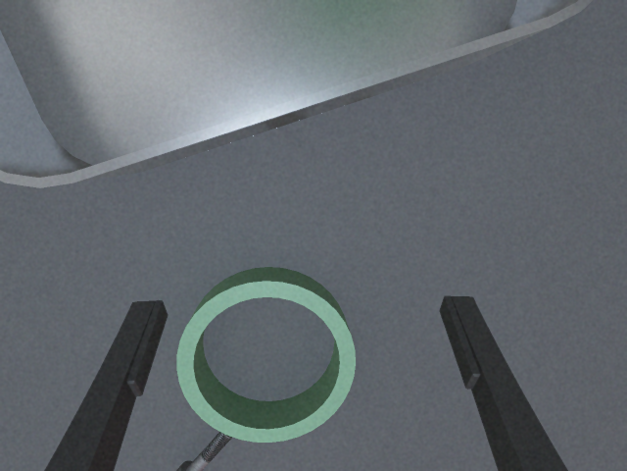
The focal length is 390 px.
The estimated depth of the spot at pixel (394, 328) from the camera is 230 millimeters.
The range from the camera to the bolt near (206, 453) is 227 millimeters.
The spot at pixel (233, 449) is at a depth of 240 millimeters.
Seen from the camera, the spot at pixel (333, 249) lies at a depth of 217 millimeters.
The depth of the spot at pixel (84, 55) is 185 millimeters.
